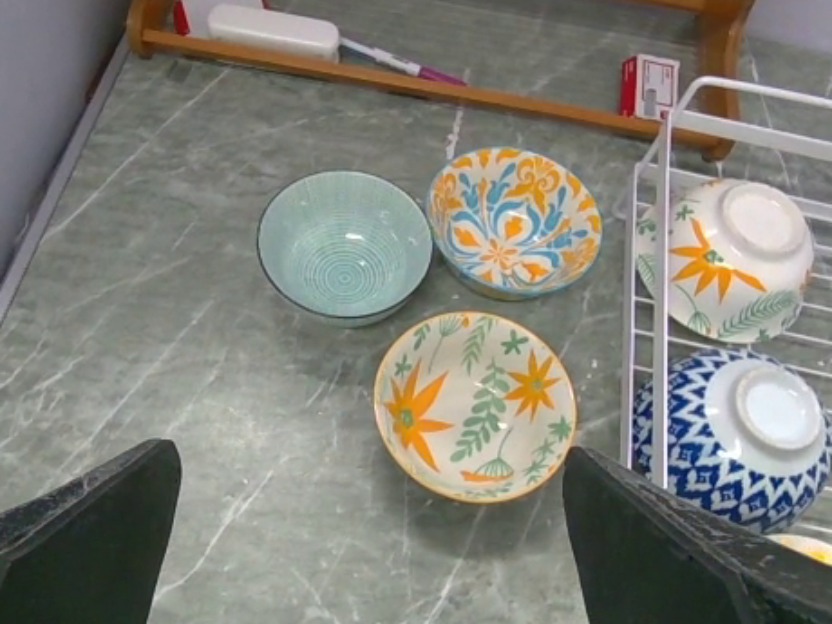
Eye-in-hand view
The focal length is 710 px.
The floral bowl @ 476,404 is how far from the camera?
Options: 0.194 m | 0.300 m | 0.463 m

0.463 m

The blue bowl @ 738,436 is how far from the camera?
Options: 0.189 m | 0.379 m

0.379 m

The teal bowl @ 346,246 is how far from the camera?
Options: 0.771 m | 0.484 m

0.484 m

The table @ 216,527 is how far from the camera?
Options: 0.427 m | 0.777 m

0.427 m

The orange bowl @ 516,223 is how far from the camera?
Options: 0.295 m | 0.525 m

0.525 m

The white bowl @ 724,257 is how far from the camera?
Options: 0.856 m | 0.433 m

0.433 m

Distance between the teal bowl @ 346,246 and the table please
Options: 0.049 m | 0.099 m | 0.024 m | 0.203 m

0.203 m

is the teal bowl @ 346,246 thinner than 0.17 m across
Options: Yes | No

Yes

